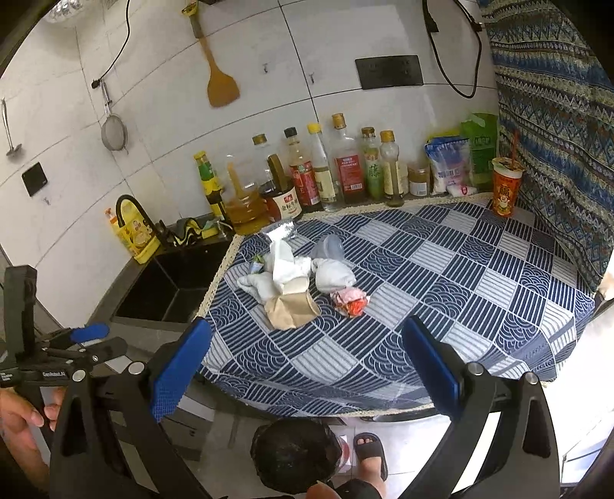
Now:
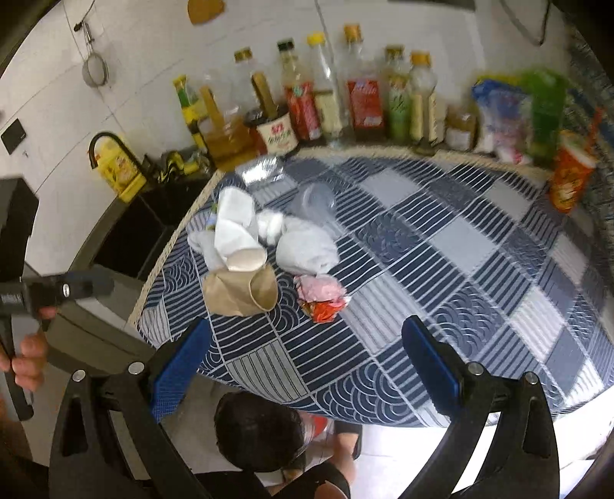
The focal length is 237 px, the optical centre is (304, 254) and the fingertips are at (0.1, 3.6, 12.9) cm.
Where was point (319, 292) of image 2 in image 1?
[351, 294]
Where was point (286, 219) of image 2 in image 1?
[313, 260]
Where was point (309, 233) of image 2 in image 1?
[335, 264]
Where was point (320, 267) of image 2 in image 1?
[347, 283]
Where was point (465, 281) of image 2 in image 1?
[438, 276]
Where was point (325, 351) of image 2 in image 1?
[361, 333]
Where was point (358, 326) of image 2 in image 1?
[378, 315]
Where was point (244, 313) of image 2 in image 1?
[297, 324]
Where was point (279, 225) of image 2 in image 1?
[309, 265]
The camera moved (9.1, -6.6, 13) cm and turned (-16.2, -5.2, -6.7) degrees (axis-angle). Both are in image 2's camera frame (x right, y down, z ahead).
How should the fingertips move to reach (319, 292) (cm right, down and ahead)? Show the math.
In image 1: (351, 294)
Lens distortion: small
Without the rotation = (351, 294) rotated by (16.2, 5.2, 6.7) degrees = (372, 233)
Shift in y = 233 - 292 = -59 px
Pixels from centre = 233 - 254 = -21 px
Depth = (focal length * move down - pixels from centre * move ahead) / shift = (237 * (-6.6) - (-21) * 13) / (-59) = (-1564.2 - (-273)) / (-59) = -1291.2 / (-59) = 21.9 cm
Right of the camera = (x - centre x) * depth / focal length = (319 - 304) * 21.9 / 237 = 1.4 cm
Down from the camera = (y - centre y) * depth / focal length = (292 - 254) * 21.9 / 237 = 3.5 cm
Offset = (right, down, depth) - fingertips = (1.4, 3.5, 21.9) - (0.1, 3.6, 12.9) = (1.3, -0.1, 9.0) cm
If I closed now, would that point be between the fingertips? no
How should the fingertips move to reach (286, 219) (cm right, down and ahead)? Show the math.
In image 1: (313, 260)
Lens distortion: small
Without the rotation = (313, 260) rotated by (16.2, 5.2, 6.7) degrees = (339, 194)
Shift in x = 339 - 286 = 53 px
Pixels from centre = 339 - 304 = 35 px
Depth = (focal length * move right - pixels from centre * move ahead) / shift = (237 * 9.1 - 35 * 13) / 53 = (2156.7 - 455) / 53 = 1701.7 / 53 = 32.1 cm
Right of the camera ≈ -2.5 cm
Down from the camera ≈ -4.9 cm
Offset = (right, down, depth) - fingertips = (-2.5, -4.9, 32.1) - (0.1, 3.6, 12.9) = (-2.6, -8.5, 19.2) cm
If I closed now, would that point be between the fingertips? no
